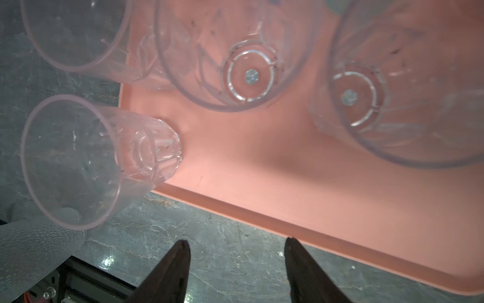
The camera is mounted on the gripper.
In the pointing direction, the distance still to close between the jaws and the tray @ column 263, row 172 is 86 mm.
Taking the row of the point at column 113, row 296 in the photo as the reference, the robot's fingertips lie above it.
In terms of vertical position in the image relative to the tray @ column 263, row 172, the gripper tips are further down.
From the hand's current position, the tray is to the right.
